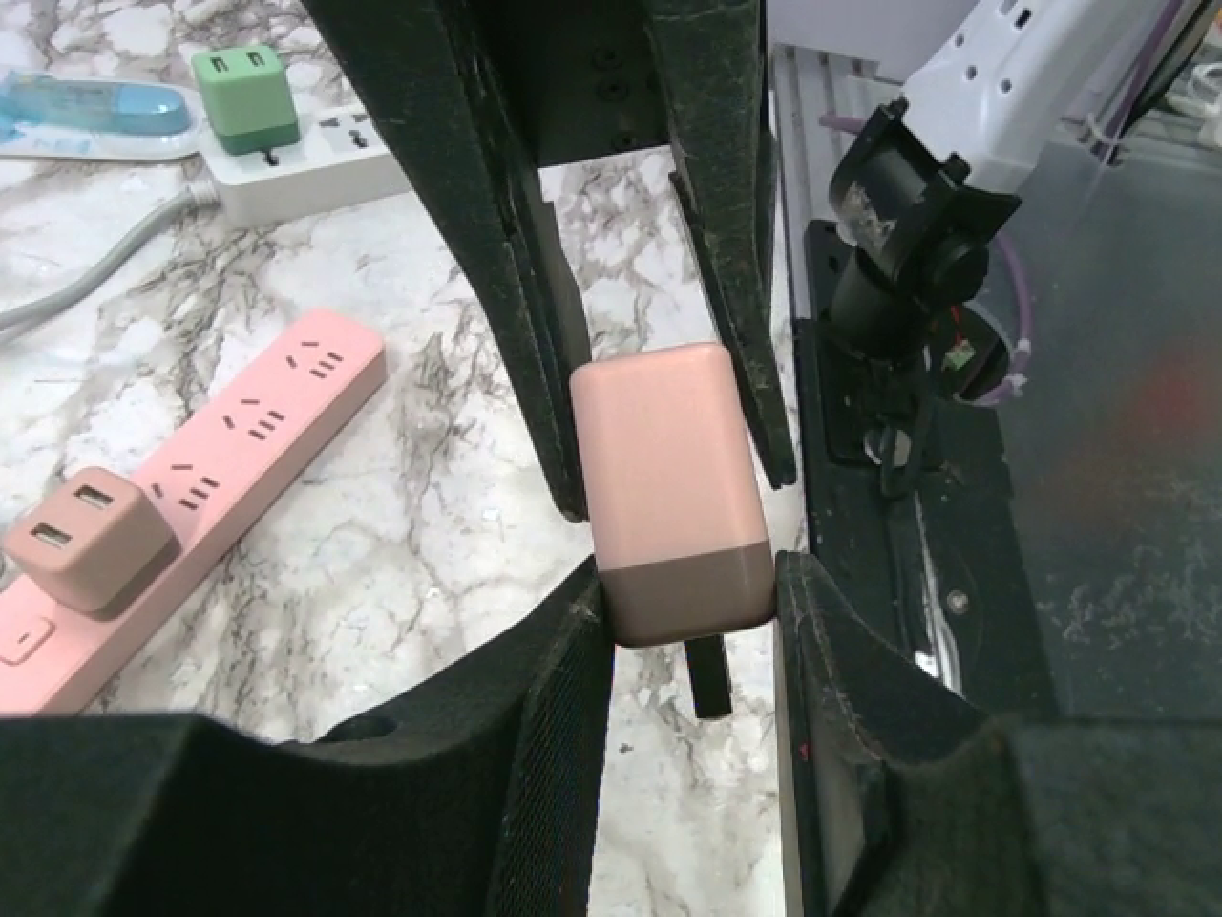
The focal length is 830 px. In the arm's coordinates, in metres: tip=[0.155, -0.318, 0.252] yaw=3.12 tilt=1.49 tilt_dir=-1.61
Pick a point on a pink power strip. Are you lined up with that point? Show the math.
Pink power strip: pixel (29, 663)
Spot straight below the gripper: (696, 571)
Offset right in the picture ≈ -0.215 m
Offset up in the picture ≈ 0.045 m, after correcting for the viewing angle (in raw pixels, the point is below the landing spot)
Picture right, in the arm's axes = (cos(yaw), sin(yaw)) = (cos(3.12), sin(3.12)) = (-1.000, 0.022)
Picture up, in the arm's axes = (-sin(yaw), cos(yaw)) = (-0.022, -1.000)
Move = offset right * picture right + offset up * picture up = -0.215 * (-1.000, 0.022) + 0.045 * (-0.022, -1.000) = (0.214, -0.050) m
Target = tip + move = (0.155, -0.318) + (0.214, -0.050) = (0.369, -0.368) m
Distance to move = sqrt(0.214^2 + (-0.050)^2) = 0.220 m
Lined up (within 0.02 m)? 0.220 >= 0.02, so no
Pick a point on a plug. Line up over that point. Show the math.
Plug: pixel (90, 545)
Spot straight below the gripper: (696, 571)
Offset right in the picture ≈ -0.189 m
Offset up in the picture ≈ 0.074 m
Picture right, in the arm's axes = (cos(yaw), sin(yaw)) = (cos(3.12), sin(3.12)) = (-1.000, 0.022)
Picture up, in the arm's axes = (-sin(yaw), cos(yaw)) = (-0.022, -1.000)
Move = offset right * picture right + offset up * picture up = -0.189 * (-1.000, 0.022) + 0.074 * (-0.022, -1.000) = (0.187, -0.078) m
Target = tip + move = (0.155, -0.318) + (0.187, -0.078) = (0.342, -0.396) m
Distance to move = sqrt(0.187^2 + (-0.078)^2) = 0.203 m
Lined up before the move (within 0.02 m)? 0.203 >= 0.02, so no
